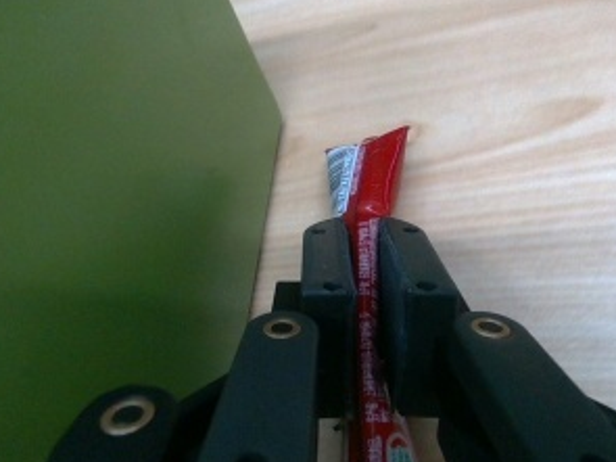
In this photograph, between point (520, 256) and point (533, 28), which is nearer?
point (520, 256)

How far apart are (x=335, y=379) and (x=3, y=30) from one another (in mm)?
72

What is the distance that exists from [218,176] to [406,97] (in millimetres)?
79

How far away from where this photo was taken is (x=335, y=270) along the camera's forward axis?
0.272 feet

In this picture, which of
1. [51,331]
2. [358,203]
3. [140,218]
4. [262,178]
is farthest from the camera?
[262,178]

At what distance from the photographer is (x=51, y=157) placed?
6.7cm

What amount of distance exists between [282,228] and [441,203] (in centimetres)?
4.8

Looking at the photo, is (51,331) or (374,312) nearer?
(51,331)

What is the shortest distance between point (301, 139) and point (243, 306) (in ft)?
0.225

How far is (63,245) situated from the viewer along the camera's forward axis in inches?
2.66

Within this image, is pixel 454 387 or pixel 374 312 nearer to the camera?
pixel 454 387

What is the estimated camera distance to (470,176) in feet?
0.432

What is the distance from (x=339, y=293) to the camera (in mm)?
75

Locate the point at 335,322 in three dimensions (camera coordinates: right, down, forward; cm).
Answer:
(0.5, 1.6, 7.6)

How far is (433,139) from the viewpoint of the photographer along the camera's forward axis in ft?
0.474

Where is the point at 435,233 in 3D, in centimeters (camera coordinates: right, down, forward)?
(3.5, 0.1, 12.5)

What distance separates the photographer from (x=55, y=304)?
65 mm

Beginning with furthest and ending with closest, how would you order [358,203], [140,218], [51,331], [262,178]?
[262,178]
[358,203]
[140,218]
[51,331]

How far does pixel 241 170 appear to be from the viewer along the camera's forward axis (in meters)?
0.129

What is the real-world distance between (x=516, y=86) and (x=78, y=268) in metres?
0.138

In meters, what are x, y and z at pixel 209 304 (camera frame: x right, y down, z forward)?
(-0.023, 0.017, 0.107)

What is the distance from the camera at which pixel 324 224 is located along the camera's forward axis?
104 mm
